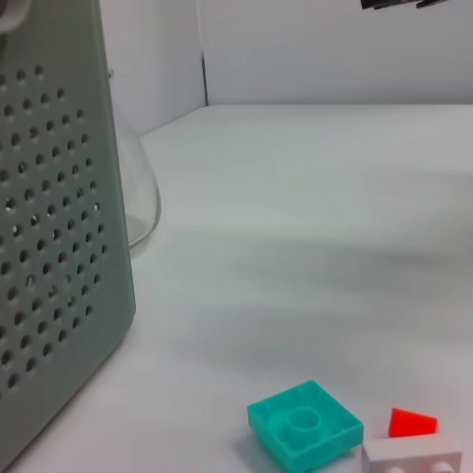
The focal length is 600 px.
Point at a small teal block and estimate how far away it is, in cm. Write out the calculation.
Pixel: (304, 428)
Edge pixels: (265, 446), (343, 407)
Size in the image = sqrt((343 - 265)^2 + (446 - 407)^2) = 87 px
Real size: about 3.4 cm
Depth = focal length * real size / size in the image = 600 * 3.4 / 87 = 23.4 cm
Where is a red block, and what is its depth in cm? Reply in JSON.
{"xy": [407, 424], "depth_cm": 21.9}
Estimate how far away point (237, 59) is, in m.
0.814
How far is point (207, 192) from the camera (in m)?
0.514
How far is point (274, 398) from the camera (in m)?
0.245
